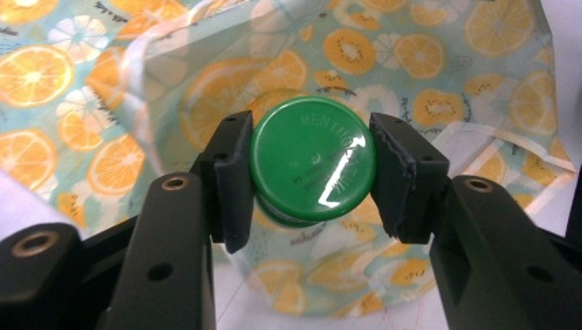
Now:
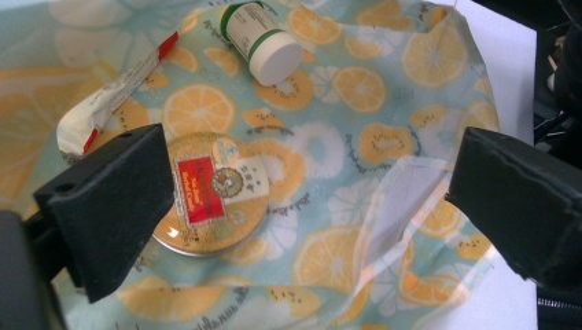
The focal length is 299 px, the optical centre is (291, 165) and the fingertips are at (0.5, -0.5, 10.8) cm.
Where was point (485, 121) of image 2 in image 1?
[540, 92]
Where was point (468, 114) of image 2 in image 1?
[525, 85]
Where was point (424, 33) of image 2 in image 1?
[492, 2]
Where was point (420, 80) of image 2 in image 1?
[481, 48]
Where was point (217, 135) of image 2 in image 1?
[296, 91]
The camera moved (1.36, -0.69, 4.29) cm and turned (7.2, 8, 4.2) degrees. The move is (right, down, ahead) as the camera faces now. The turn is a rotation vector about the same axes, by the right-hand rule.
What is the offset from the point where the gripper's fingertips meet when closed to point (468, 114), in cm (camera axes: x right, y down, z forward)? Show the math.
Same point in image 1: (525, 85)
Lens distortion: small
Without the rotation = (525, 85) rotated by (-7.2, -8, -4.2) degrees = (455, 116)
Disparity in x = 455 - 468 = -13 px
Pixels from centre = 455 - 291 = 164 px
Depth = (focal length · move right - pixels from centre · move ahead) / disparity = (299 · 1.36 - 164 · 4.29) / (-13) = (406.64 - 703.56) / (-13) = -296.92 / (-13) = 22.8 cm
Right of the camera ≈ 13.7 cm
Down from the camera ≈ -3.9 cm
From the fingertips = (right, down, depth) - fingertips = (13.7, -3.9, 22.8) - (0.5, -0.5, 10.8) = (13.2, -3.4, 12.0) cm
Is that point where the fingertips would close? no
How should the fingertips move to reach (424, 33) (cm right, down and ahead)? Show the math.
Same point in image 1: (492, 2)
Lens distortion: small, but the parallax is too slight for a reliable depth
Estimated depth ≈ 23.6 cm
Right of the camera ≈ 10.7 cm
Down from the camera ≈ -10.5 cm
From the fingertips = (right, down, depth) - fingertips = (10.7, -10.5, 23.6) - (0.5, -0.5, 10.8) = (10.2, -10.0, 12.8) cm
Is that point where the fingertips would close? no
